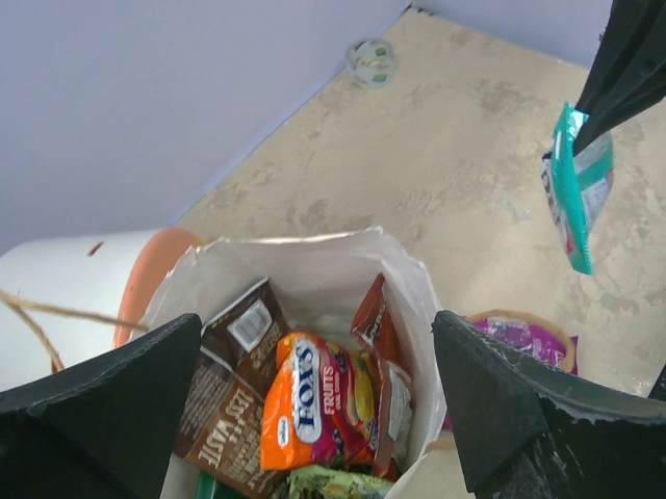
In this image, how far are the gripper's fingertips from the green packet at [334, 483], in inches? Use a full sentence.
From the fingertips, the distance to the green packet at [334, 483] comes to 10.1 in.
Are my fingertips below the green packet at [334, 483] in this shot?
No.
